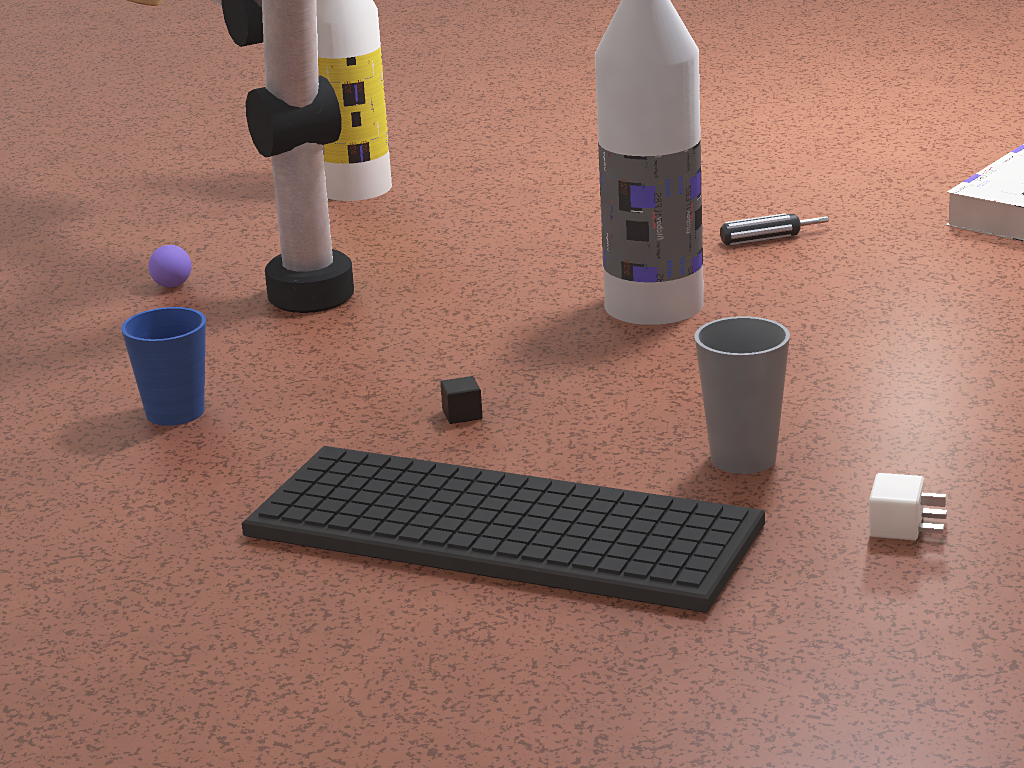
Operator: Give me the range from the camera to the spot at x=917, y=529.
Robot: About 5.2 feet.
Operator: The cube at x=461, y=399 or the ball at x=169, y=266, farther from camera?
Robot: The ball.
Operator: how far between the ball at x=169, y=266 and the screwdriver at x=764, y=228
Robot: About 1.8 feet.
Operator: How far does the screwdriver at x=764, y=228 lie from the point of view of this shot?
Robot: About 6.9 feet.
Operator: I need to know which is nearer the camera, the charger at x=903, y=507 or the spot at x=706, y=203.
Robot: The charger at x=903, y=507.
